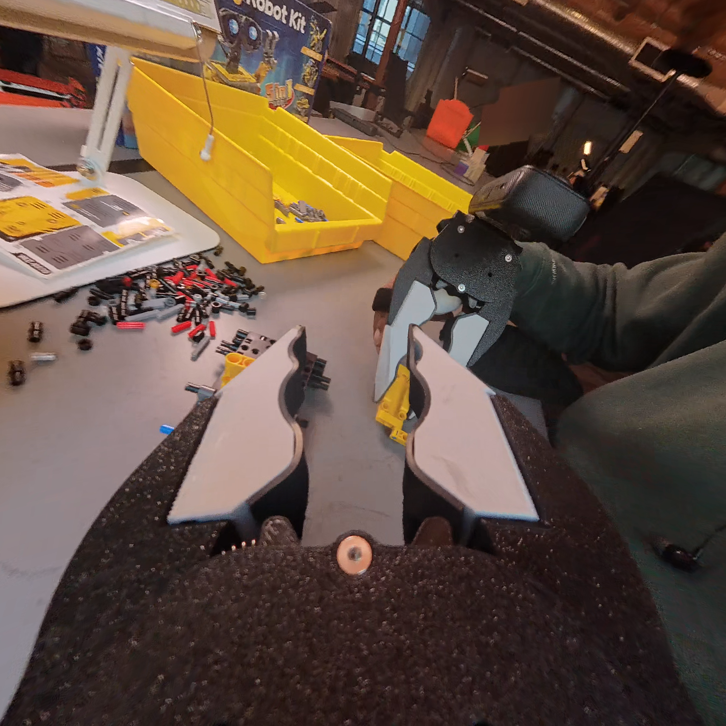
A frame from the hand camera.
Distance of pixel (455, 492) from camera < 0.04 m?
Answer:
No
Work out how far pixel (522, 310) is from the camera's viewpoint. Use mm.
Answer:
364 mm
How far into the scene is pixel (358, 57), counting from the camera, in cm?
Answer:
434.5 cm
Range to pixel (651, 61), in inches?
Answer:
159.6 in
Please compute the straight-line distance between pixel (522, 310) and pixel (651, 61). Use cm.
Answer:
652.3 cm
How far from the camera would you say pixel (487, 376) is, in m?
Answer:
0.349 m
